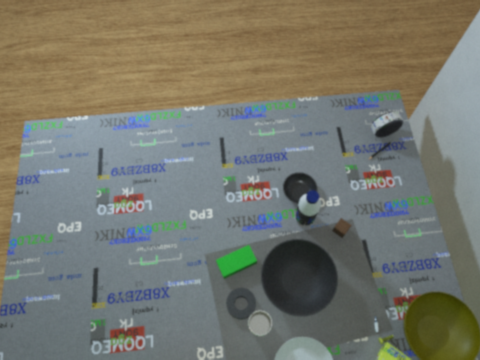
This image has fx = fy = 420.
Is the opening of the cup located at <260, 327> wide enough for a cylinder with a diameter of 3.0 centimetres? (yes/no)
Yes.
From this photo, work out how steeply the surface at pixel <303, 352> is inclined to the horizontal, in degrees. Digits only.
3
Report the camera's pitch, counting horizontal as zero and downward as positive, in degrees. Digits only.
66
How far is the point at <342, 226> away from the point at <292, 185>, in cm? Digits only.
17.7
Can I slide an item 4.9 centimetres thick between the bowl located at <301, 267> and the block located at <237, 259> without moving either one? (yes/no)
No.
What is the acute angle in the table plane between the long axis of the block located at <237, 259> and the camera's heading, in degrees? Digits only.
67
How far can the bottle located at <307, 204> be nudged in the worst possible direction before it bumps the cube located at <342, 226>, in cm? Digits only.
5.2
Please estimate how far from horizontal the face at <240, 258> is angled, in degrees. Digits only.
0
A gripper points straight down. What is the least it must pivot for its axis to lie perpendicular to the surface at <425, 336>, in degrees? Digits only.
1
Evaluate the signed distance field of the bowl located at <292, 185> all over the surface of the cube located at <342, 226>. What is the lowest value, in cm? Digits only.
8.6
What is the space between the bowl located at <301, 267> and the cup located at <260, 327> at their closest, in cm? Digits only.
2.2
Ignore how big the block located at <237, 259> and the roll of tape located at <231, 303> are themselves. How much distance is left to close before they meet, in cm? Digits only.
3.7
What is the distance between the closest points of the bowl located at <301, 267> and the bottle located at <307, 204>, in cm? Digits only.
5.2
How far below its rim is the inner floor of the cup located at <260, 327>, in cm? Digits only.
4.7
